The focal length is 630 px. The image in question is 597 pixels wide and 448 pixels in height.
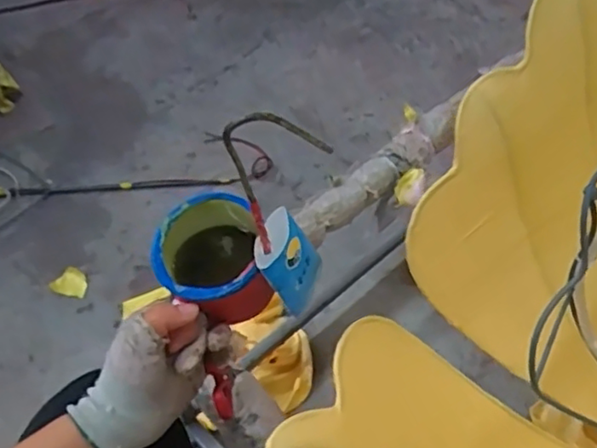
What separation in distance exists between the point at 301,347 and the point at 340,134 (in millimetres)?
506

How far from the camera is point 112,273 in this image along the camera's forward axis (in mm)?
1100

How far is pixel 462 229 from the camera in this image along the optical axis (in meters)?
0.518

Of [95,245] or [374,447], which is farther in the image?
[95,245]

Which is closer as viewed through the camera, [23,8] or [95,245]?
[95,245]

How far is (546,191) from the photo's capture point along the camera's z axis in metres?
0.539

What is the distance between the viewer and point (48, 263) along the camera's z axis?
42.80 inches

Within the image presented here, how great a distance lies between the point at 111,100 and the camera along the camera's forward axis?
1279mm

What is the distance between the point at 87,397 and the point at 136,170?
2.721ft

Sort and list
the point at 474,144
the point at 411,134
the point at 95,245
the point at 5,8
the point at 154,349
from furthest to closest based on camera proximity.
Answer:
the point at 5,8 → the point at 95,245 → the point at 411,134 → the point at 474,144 → the point at 154,349

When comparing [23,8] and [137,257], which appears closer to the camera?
[137,257]

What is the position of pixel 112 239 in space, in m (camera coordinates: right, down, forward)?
(-0.334, 0.029, 1.141)

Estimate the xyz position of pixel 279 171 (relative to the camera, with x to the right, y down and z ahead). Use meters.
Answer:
(-0.036, -0.102, 1.241)

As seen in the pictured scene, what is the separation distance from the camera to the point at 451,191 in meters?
0.500

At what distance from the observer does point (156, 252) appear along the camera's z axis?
470 mm

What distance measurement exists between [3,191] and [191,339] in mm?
863

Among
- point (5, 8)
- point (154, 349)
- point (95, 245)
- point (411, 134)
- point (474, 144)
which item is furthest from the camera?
point (5, 8)

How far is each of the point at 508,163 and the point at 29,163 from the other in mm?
984

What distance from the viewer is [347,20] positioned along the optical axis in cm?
148.7

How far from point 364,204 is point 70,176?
65.0 cm

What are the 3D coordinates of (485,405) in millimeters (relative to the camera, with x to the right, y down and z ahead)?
(163, 158, 538)

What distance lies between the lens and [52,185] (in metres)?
1.180

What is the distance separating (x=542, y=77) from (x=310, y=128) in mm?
831
